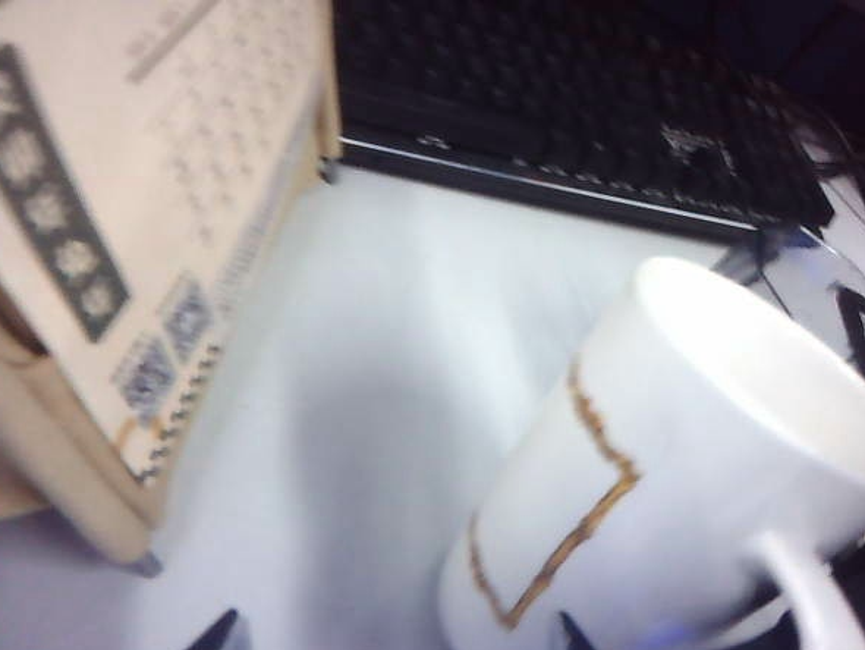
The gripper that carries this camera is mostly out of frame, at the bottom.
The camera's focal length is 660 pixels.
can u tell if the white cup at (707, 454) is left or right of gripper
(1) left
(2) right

(2)

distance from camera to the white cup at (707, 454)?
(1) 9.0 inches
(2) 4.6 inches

(2)

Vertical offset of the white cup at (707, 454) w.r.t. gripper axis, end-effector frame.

up: 0.3 inches

